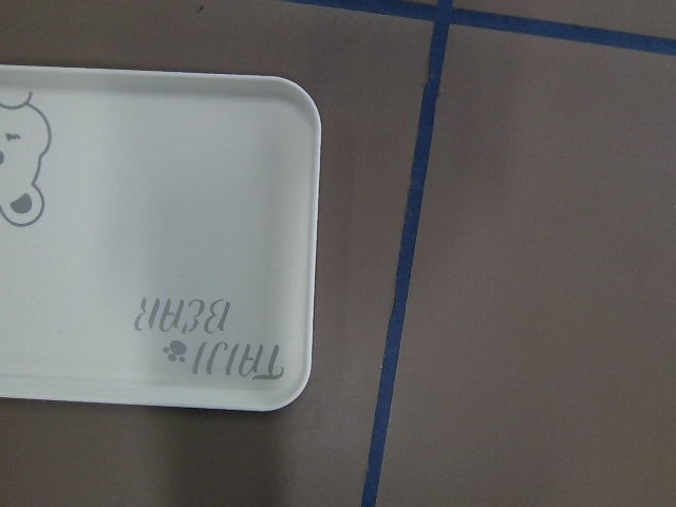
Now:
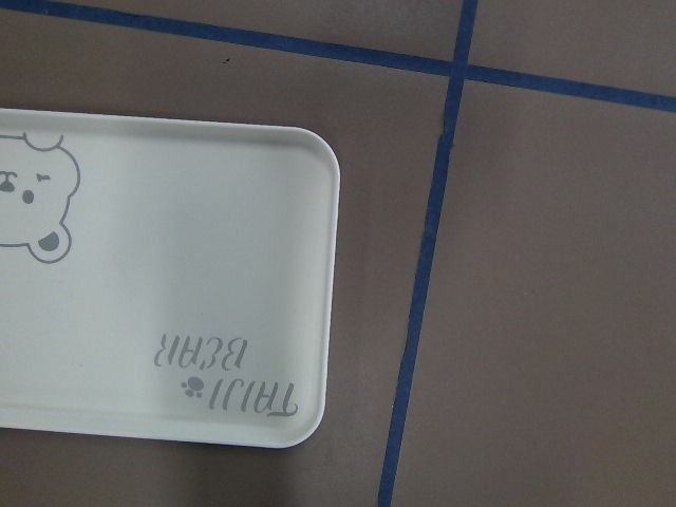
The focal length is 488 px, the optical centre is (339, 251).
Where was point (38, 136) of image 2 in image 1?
[6, 94]
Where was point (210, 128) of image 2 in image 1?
[185, 80]
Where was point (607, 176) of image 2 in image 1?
[600, 124]
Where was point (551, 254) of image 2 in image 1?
[543, 205]
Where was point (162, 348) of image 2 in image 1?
[142, 311]
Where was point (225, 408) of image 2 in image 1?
[209, 372]
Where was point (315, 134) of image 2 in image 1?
[294, 83]
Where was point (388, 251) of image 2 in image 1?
[373, 207]
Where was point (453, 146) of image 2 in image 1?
[439, 94]
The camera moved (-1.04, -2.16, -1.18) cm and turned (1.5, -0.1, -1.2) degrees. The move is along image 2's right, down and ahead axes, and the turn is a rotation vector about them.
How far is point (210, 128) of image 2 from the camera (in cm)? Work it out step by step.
Same point in image 1: (185, 80)
Lens distortion: small
With the camera's turn undone = (185, 80) rotated by (-1.5, 0.1, 1.2) degrees = (191, 91)
Parallax in y = 91 - 128 = -37 px
Pixels from centre = 91 - 251 = -160 px
Depth = (focal length * move down - pixels from centre * move ahead) / parallax = (488 * (-2.16) - (-160) * (-1.18)) / (-37) = (-1054.08 - 188.8) / (-37) = -1242.88 / (-37) = 33.6 cm
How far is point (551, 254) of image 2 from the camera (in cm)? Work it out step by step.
Same point in image 1: (543, 205)
Lens distortion: small
With the camera's turn undone = (543, 205) rotated by (-1.5, 0.1, 1.2) degrees = (544, 222)
Parallax in y = 222 - 254 = -32 px
Pixels from centre = 222 - 251 = -29 px
Depth = (focal length * move down - pixels from centre * move ahead) / parallax = (488 * (-2.16) - (-29) * (-1.18)) / (-32) = (-1054.08 - 34.22) / (-32) = -1088.3 / (-32) = 34.0 cm
